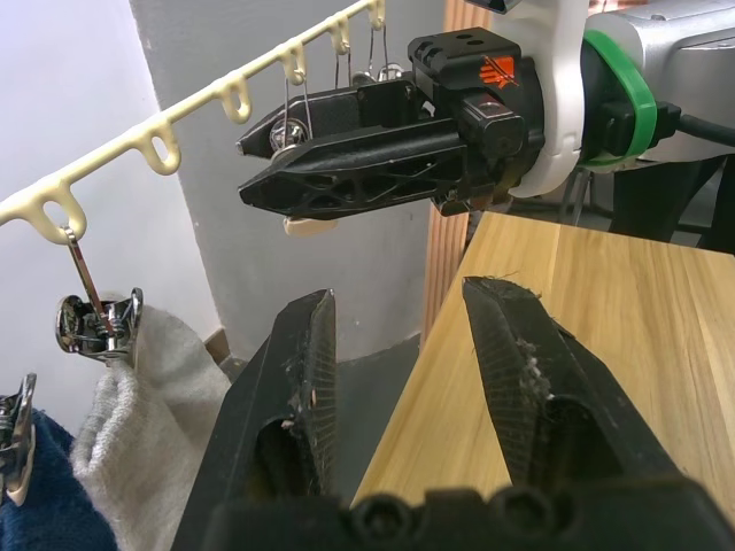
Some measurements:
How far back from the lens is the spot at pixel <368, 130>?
around 13.9 cm
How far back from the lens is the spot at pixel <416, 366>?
around 36.9 cm
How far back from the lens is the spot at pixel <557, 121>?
around 14.5 cm
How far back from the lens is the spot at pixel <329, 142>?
around 13.6 cm
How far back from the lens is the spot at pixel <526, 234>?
around 53.9 cm
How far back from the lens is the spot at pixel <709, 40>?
around 16.2 cm
